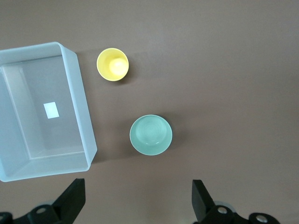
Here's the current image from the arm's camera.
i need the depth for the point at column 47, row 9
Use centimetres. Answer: 48.0 centimeters
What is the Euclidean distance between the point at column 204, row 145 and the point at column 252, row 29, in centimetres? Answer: 35.1 centimeters
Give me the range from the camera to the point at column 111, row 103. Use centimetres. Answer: 53.3 centimeters
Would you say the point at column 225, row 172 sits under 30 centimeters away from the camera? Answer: No
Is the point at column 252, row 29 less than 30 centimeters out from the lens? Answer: No
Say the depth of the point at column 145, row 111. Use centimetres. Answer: 53.8 centimeters
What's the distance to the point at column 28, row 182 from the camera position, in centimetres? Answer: 58.9 centimeters
